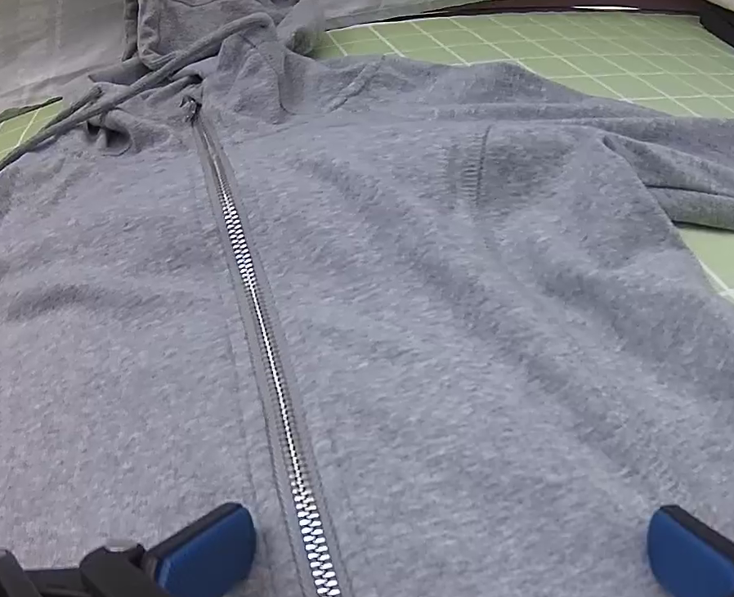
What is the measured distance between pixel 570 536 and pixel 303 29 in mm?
395

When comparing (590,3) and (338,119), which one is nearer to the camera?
(338,119)

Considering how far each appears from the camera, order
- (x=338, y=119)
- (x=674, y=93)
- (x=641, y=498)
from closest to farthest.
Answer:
1. (x=641, y=498)
2. (x=338, y=119)
3. (x=674, y=93)

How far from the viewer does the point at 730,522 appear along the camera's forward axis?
0.423 feet

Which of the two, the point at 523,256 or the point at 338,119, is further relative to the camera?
the point at 338,119

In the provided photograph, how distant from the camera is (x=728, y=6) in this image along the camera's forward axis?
47.9cm

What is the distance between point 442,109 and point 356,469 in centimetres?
22.4

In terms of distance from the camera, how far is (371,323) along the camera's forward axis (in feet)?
0.663

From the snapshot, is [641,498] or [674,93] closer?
[641,498]

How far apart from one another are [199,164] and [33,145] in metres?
0.134

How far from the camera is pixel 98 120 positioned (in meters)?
0.344

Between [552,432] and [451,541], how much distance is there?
4.4cm

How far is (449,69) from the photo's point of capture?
0.365 meters

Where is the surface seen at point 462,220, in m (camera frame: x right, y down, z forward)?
(0.036, -0.030, 0.233)

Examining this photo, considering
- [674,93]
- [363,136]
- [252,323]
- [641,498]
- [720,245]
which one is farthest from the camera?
[674,93]

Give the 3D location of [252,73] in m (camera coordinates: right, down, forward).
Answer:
(-0.071, -0.134, 0.343)

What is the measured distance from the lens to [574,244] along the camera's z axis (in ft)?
0.706

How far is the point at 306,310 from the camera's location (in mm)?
208

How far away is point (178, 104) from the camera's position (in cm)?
36.8

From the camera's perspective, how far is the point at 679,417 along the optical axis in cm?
15.6

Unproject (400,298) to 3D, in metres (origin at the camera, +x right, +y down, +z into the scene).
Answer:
(0.012, 0.000, 0.210)

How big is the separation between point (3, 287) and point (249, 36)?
207 millimetres

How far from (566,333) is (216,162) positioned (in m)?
0.192
